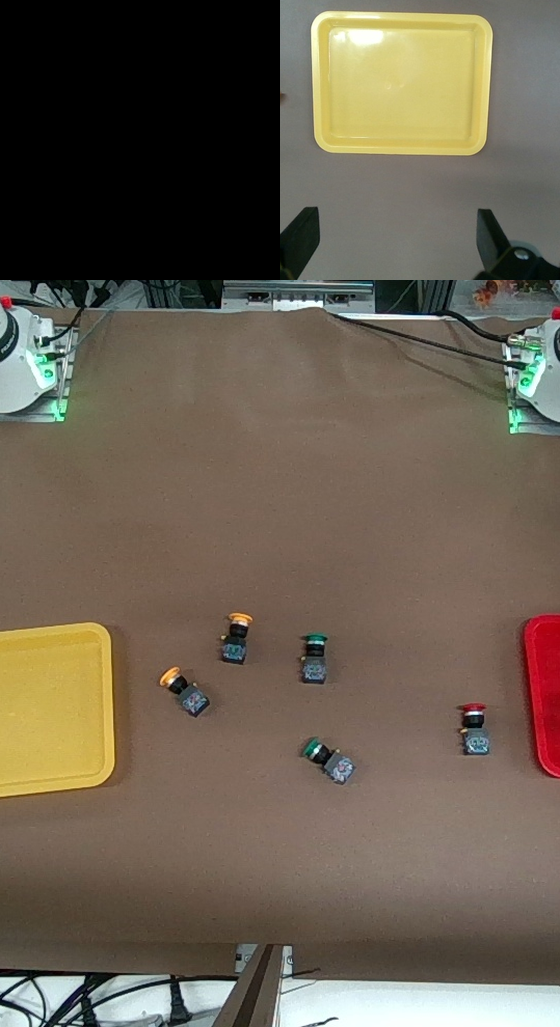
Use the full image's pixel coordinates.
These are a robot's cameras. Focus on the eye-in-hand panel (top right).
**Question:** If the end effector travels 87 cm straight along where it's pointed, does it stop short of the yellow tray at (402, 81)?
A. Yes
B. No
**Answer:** B

